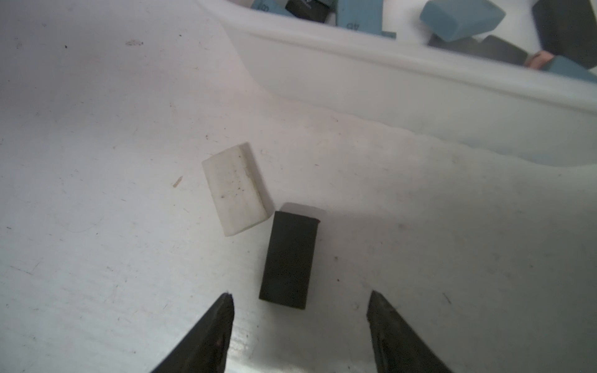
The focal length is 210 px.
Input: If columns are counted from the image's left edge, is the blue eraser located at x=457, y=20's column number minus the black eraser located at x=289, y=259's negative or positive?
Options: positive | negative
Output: positive
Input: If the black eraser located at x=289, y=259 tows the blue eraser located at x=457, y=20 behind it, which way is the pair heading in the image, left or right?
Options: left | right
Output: left
